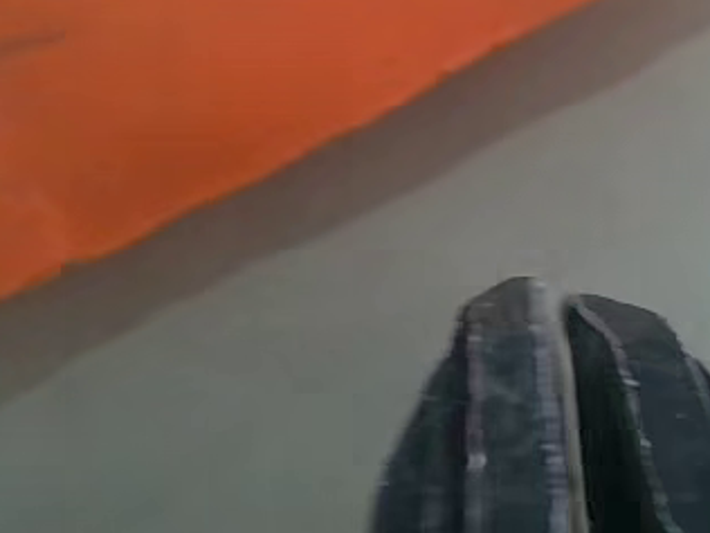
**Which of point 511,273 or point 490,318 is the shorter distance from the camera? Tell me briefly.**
For point 511,273 versus point 490,318, closer to the camera is point 490,318.

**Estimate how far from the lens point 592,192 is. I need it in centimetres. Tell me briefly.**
The estimated depth of point 592,192 from the camera is 12.1 centimetres.

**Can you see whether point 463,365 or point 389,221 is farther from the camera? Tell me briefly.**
Between point 463,365 and point 389,221, the greater distance from the camera belongs to point 389,221.

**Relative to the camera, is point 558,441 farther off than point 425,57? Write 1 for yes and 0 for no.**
0

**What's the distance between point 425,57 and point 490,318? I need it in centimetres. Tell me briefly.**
The Euclidean distance from point 425,57 to point 490,318 measures 4.9 centimetres.

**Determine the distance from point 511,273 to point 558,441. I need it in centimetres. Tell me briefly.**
distance from point 511,273 to point 558,441 is roughly 4.9 centimetres

